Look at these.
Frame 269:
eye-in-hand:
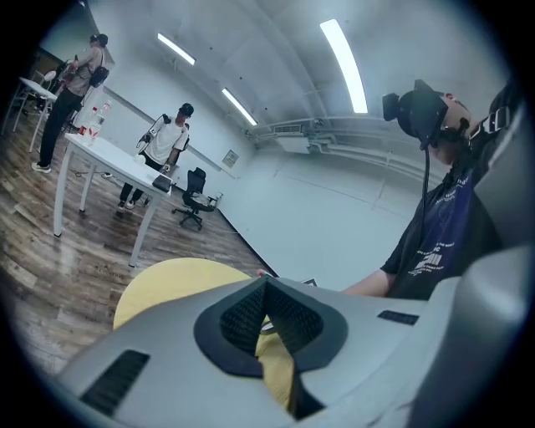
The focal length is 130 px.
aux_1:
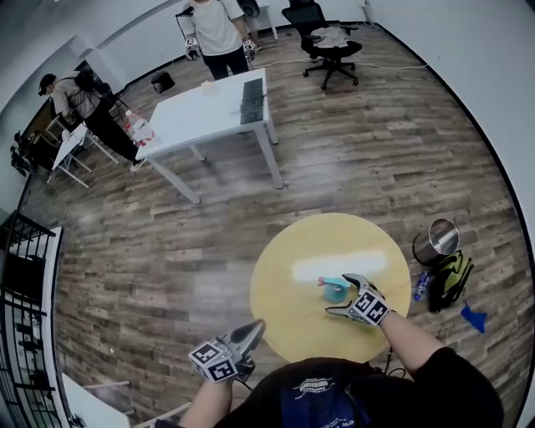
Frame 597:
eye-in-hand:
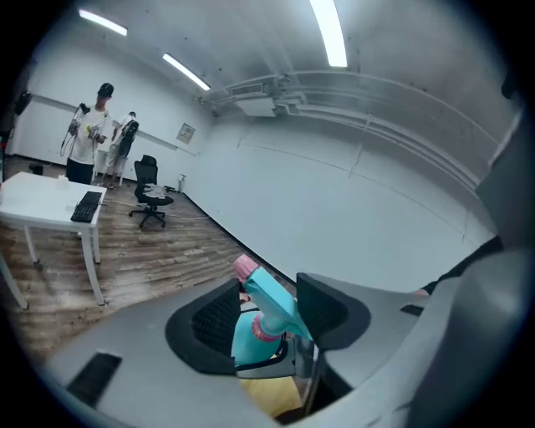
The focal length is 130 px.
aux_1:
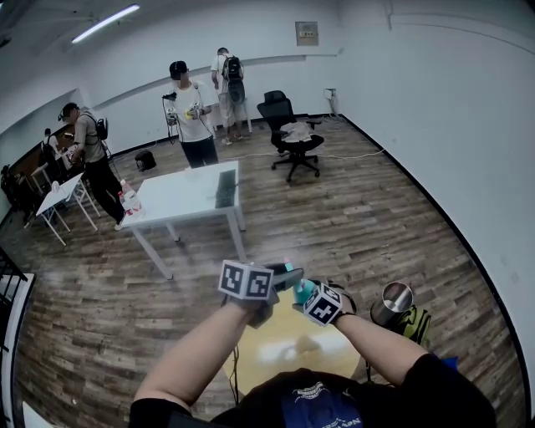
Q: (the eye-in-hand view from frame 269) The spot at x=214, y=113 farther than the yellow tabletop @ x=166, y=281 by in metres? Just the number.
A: 3.45
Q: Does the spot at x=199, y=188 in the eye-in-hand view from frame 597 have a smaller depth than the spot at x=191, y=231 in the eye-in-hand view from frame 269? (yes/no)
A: No.
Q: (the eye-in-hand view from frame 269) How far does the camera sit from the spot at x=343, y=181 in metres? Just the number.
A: 2.59
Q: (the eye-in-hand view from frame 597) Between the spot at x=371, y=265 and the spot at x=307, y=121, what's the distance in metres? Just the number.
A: 3.20
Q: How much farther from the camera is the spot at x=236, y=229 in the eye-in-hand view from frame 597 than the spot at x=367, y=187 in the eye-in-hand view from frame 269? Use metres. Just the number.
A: 0.77
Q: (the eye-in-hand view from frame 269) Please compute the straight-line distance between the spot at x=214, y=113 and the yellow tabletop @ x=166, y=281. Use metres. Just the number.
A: 5.49
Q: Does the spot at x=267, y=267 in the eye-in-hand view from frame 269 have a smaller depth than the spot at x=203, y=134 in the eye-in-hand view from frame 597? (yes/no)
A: Yes.
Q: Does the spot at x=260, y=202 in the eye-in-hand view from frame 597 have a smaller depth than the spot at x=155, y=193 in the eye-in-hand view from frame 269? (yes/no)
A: No.
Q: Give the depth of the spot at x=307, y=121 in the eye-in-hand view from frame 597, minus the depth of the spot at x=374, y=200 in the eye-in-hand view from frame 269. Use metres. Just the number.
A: 0.36
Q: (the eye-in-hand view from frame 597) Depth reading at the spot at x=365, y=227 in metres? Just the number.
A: 1.81
